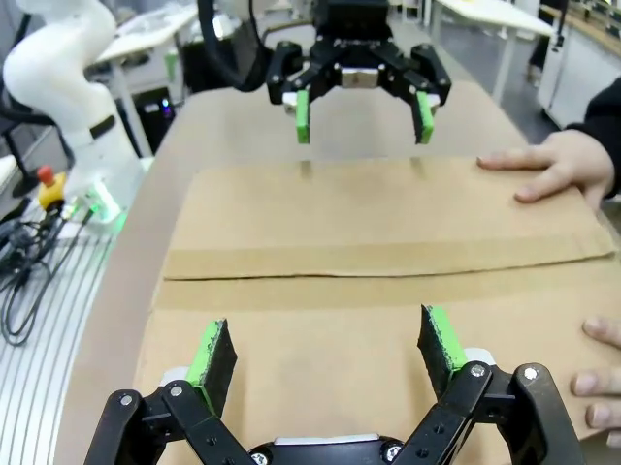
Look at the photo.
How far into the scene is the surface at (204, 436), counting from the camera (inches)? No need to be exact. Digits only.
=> 3
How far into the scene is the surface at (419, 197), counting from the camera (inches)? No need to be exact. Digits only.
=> 10
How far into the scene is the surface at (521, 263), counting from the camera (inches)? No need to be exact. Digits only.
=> 8
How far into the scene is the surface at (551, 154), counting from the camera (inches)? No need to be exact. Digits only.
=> 10
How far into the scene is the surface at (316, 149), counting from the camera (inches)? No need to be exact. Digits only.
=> 19
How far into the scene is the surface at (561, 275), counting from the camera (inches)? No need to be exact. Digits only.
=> 8
